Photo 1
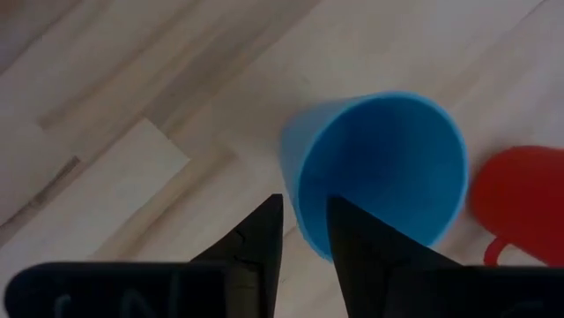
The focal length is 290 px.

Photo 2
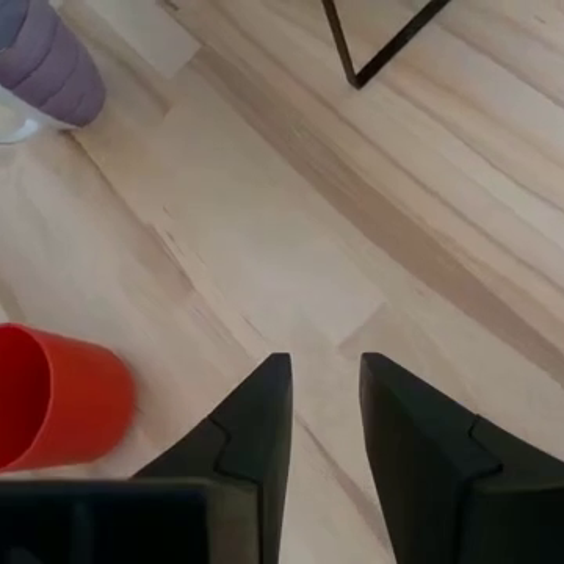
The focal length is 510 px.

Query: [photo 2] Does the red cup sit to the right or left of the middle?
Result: left
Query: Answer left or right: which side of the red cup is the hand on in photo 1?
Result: left
